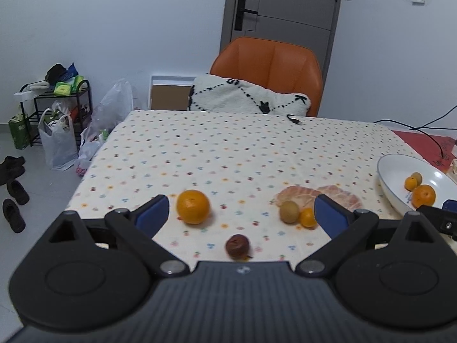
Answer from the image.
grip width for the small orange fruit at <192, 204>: 3.7 centimeters.
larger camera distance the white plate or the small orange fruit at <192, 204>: The white plate.
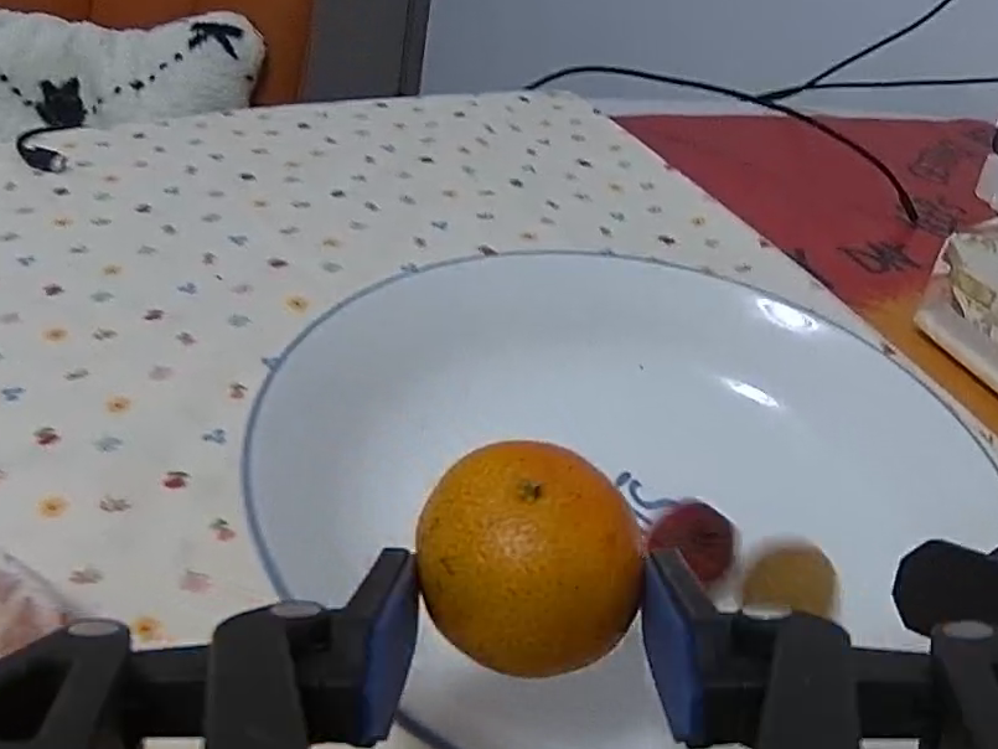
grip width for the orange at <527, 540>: 3.4 centimeters.
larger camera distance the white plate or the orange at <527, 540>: The white plate.
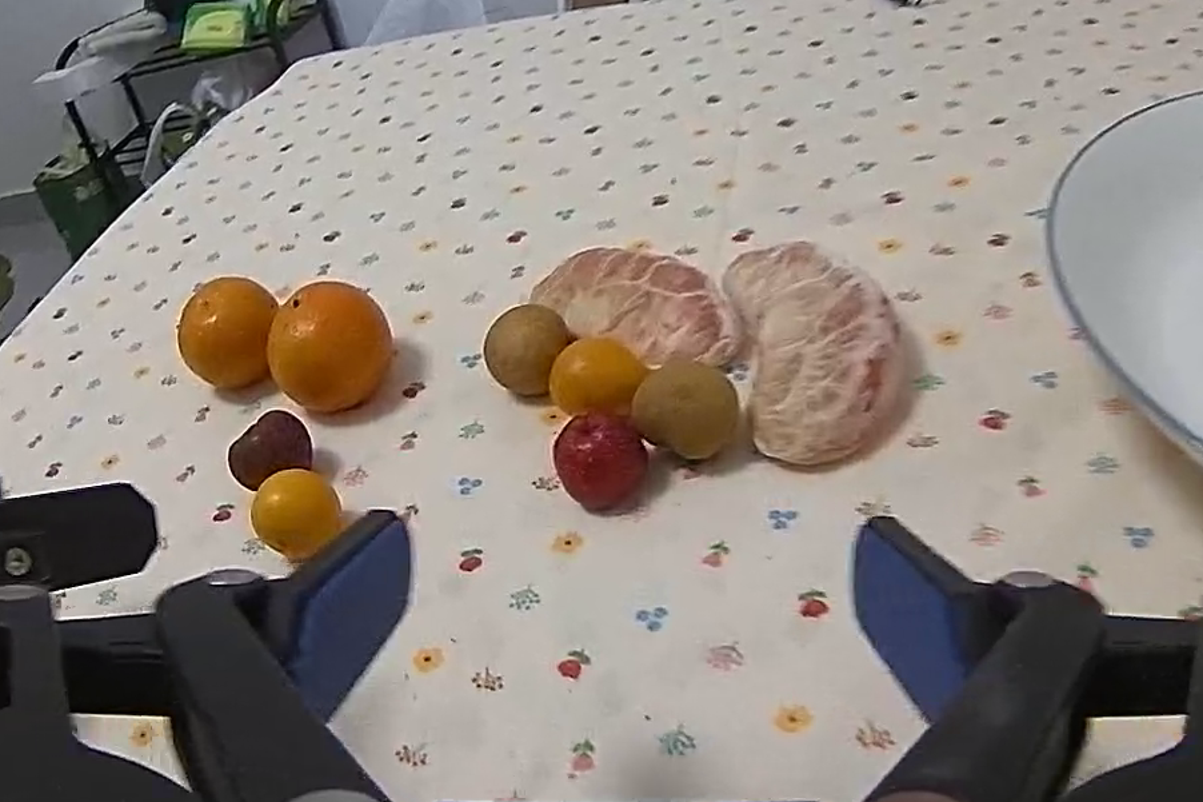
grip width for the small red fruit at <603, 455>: 2.3 centimeters.
